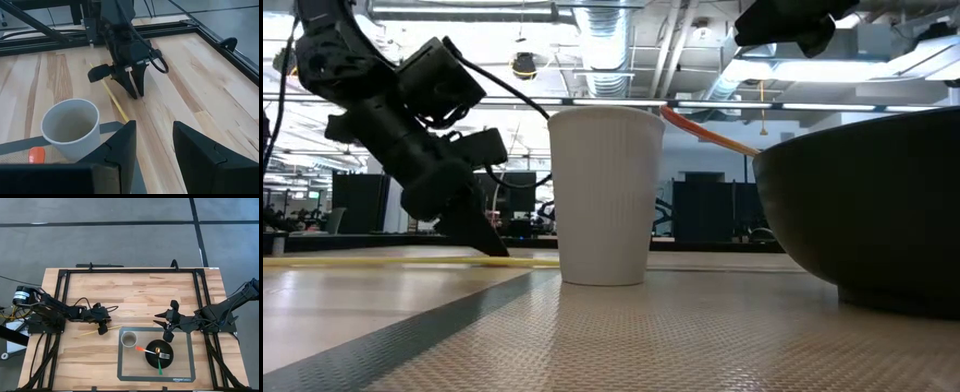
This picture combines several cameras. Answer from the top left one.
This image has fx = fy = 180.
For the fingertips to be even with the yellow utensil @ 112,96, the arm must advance 31.7 cm.
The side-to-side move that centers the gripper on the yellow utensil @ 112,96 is 7.6 cm to the left.
